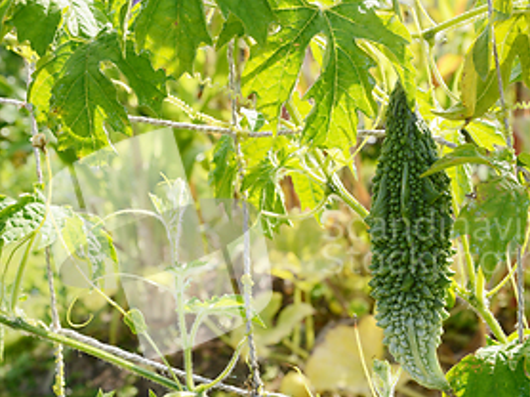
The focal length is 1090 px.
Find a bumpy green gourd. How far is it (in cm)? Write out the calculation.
Position in the image: (410, 245)
Opposite edges: (399, 84), (422, 382)
Apparent span = sqrt((422 - 399)^2 + (382 - 84)^2) = 299 px
Actual span ≈ 16.5 cm
Depth = focal length * actual span / apparent span = 1090 * 16.5 / 299 = 60.2 cm
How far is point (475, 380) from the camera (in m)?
0.665
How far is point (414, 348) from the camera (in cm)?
60.2
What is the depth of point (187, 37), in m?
0.592
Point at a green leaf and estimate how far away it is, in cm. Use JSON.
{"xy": [334, 58], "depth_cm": 59.5}
